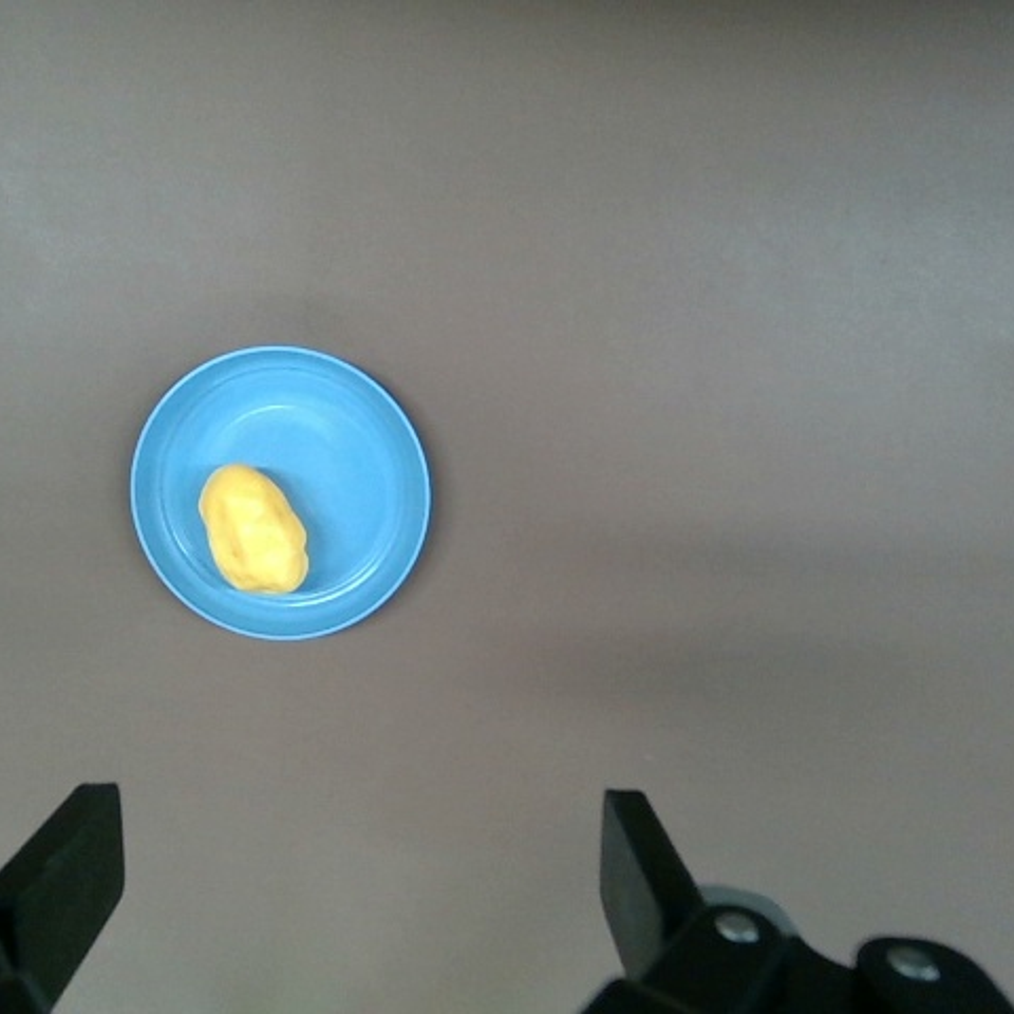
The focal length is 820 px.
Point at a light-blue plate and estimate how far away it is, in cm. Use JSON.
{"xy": [294, 412], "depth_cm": 55.2}
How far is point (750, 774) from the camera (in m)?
0.599
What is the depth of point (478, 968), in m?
0.626
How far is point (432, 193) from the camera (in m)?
0.530
